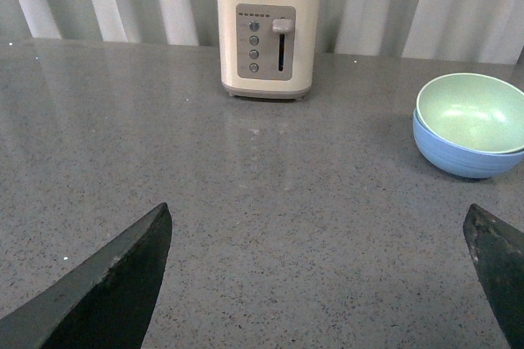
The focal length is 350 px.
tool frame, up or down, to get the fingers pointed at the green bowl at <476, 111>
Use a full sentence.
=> In the gripper's own frame, pointing straight at the green bowl at <476, 111> requires the gripper to move down.
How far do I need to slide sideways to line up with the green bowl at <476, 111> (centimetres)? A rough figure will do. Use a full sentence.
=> The side-to-side move that centers the gripper on the green bowl at <476, 111> is 25 centimetres right.
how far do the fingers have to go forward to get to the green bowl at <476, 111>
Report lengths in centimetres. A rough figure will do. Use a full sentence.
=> Measured along the approach axis, the fingertips are short of the green bowl at <476, 111> by 34 centimetres.
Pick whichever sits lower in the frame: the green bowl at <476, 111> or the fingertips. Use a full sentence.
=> In the frame, the fingertips appear lower than the green bowl at <476, 111>.
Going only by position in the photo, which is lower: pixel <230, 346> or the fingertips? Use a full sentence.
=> In the photo, pixel <230, 346> appears lower than the fingertips.
